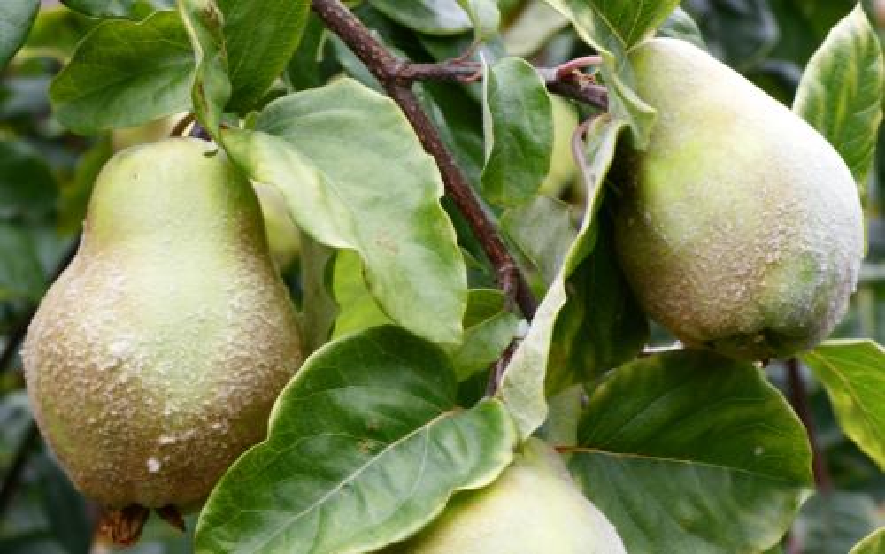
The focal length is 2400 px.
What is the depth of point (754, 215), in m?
0.660
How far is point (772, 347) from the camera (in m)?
0.682
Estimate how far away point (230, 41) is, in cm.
69.4
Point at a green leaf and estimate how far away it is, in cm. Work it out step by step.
Pixel: (547, 314)
Endpoints: (523, 438), (611, 119)
Apparent size = sqrt((611 - 523)**2 + (438 - 119)**2) = 331 px
True size ~ 9.0 cm
Distance = focal length * true size / apparent size = 2400 * 9.0 / 331 = 65.3 cm
